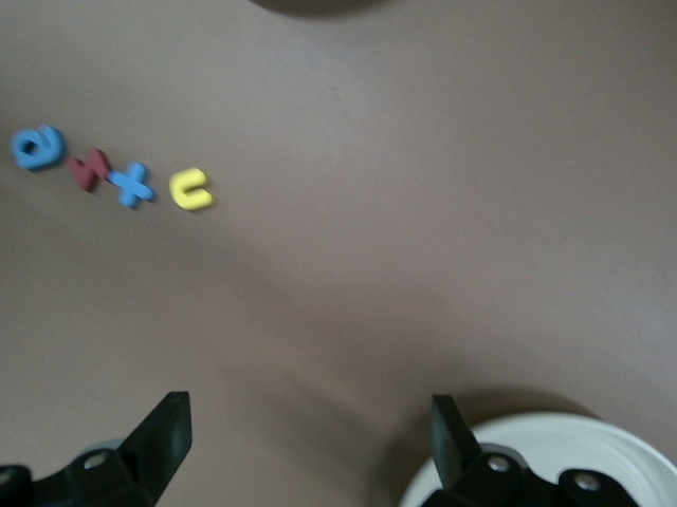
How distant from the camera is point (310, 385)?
28.3 cm

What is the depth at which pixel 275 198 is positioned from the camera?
0.898 feet

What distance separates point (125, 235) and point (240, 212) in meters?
0.085

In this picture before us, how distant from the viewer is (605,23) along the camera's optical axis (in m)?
0.248

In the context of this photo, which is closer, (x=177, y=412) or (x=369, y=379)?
(x=177, y=412)

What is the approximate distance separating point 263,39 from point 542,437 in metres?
0.318

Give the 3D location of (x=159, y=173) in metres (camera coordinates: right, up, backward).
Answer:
(-0.124, 0.056, -0.279)

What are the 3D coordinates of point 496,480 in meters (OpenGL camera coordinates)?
(0.037, -0.054, -0.098)

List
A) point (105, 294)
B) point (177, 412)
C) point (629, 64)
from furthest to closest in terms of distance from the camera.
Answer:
point (105, 294) → point (629, 64) → point (177, 412)

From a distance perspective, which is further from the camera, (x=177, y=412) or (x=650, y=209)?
(x=650, y=209)

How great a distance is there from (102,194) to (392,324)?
0.220 metres

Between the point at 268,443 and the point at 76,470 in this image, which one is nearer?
the point at 76,470

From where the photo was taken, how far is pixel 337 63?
26.3 cm

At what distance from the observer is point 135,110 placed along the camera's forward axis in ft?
0.907

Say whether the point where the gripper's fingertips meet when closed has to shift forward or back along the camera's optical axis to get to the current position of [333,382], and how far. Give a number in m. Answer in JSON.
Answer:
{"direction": "forward", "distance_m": 0.118}

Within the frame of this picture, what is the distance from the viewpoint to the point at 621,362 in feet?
0.872

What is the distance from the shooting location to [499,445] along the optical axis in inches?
10.52

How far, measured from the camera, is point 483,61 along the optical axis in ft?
0.839

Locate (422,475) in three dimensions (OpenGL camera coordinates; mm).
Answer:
(52, -142, -262)

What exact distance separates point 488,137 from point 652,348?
0.569 feet

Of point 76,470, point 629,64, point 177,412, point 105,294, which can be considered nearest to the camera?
point 76,470

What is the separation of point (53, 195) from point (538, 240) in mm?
333

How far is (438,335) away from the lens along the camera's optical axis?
10.77 inches

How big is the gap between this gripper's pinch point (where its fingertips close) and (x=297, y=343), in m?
0.119

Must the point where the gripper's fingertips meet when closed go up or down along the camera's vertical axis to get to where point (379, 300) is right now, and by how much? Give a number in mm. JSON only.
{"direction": "up", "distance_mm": 29}

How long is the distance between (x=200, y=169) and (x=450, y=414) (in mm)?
224

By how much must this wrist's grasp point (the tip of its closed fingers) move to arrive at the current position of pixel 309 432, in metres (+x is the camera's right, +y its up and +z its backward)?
(-0.011, -0.065, -0.123)
